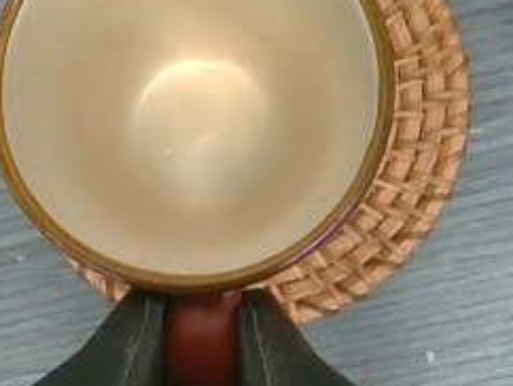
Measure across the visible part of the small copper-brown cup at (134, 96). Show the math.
True span ≈ 6.2 cm
Edge pixels: (2, 13), (338, 224)
Span in the image = √((338 - 2)² + (224 - 13)²) = 397 px
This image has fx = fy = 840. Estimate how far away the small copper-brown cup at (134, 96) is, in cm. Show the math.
Distance from the camera = focal length · true span / span in the image = 840 · 6.2 / 397 = 13.1 cm
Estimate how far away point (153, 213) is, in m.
0.135
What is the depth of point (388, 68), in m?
0.128
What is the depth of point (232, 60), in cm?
14.0
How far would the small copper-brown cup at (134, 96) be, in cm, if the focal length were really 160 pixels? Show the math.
Distance from the camera = focal length · true span / span in the image = 160 · 6.2 / 397 = 2.5 cm
